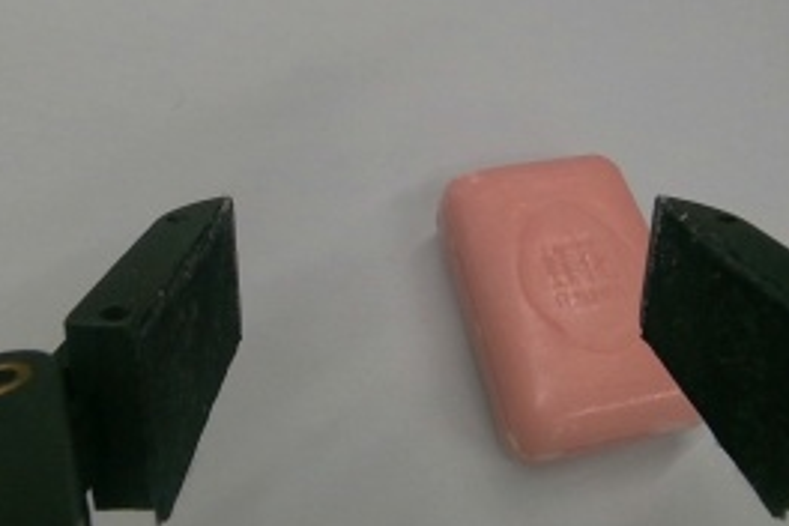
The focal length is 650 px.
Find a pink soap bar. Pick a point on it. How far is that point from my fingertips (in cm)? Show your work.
Where the fingertips would meet: at (429, 246), depth ≈ 11.4 cm
Pink soap bar: at (542, 225), depth ≈ 17.4 cm
Forward = object depth − fingertip depth = 17.4 − 11.4 = 6.0 cm
Right of the fingertips ≈ 3.6 cm
Down from the fingertips ≈ -0.2 cm
Straight-line distance = √(forward² + right² + down²) = √(6.0² + 3.6² + (-0.2)²) = 7.0 cm
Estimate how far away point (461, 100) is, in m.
0.234
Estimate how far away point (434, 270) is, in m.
0.197
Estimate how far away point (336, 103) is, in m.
0.231
